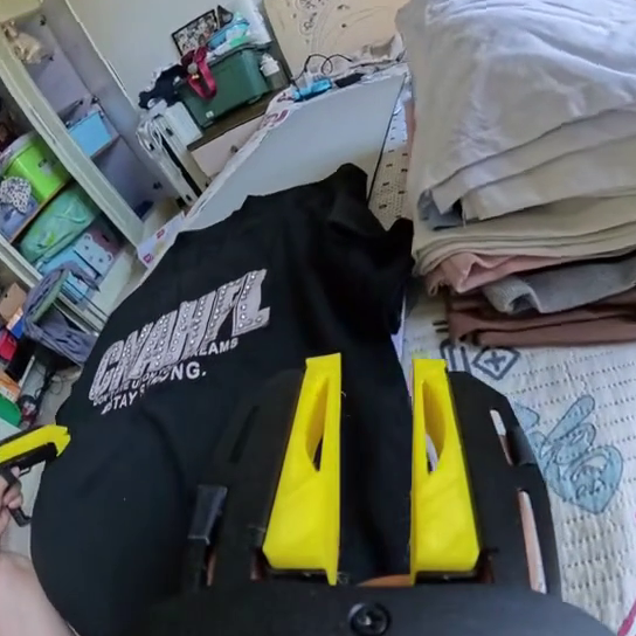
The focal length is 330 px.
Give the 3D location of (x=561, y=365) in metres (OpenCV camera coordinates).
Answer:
(0.232, 0.039, 0.259)

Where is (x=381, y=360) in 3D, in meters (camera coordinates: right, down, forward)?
(0.065, 0.043, 0.338)

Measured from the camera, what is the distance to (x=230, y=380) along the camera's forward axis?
0.412 m

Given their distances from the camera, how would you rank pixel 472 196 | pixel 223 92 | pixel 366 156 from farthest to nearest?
pixel 223 92 > pixel 366 156 > pixel 472 196

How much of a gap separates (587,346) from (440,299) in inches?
6.83

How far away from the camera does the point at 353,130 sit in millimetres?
842

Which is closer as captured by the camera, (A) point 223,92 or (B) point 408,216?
(B) point 408,216

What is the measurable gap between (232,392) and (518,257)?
352 millimetres

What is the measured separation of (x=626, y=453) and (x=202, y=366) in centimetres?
50.4

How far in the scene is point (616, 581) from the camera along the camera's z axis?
12.7 cm

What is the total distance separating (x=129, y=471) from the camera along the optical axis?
0.399 metres

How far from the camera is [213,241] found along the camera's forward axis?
0.722 metres

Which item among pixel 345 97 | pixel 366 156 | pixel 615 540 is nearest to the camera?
pixel 615 540

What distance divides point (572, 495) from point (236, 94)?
2744mm

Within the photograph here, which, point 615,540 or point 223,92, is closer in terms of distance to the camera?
point 615,540

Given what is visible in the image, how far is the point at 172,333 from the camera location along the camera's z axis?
1.837ft

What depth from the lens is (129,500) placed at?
14.50 inches

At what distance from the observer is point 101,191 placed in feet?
8.375

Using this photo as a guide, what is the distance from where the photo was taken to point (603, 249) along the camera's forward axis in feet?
0.739

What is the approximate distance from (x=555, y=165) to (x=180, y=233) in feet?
2.831

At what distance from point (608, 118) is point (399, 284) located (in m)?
0.252

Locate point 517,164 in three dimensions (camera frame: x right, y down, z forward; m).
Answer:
(0.163, -0.140, 0.240)

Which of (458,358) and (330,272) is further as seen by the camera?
(330,272)
